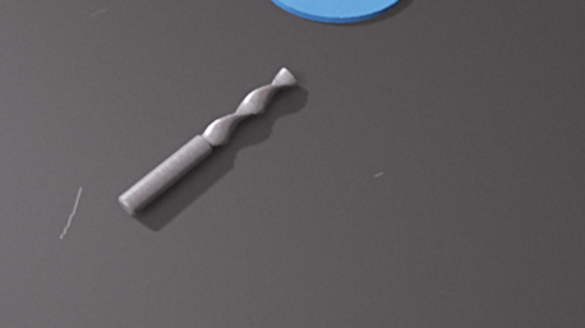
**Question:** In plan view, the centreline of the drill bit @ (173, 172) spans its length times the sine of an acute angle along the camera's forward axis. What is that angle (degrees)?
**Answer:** 48 degrees

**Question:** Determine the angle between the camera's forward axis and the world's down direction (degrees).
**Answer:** 36 degrees

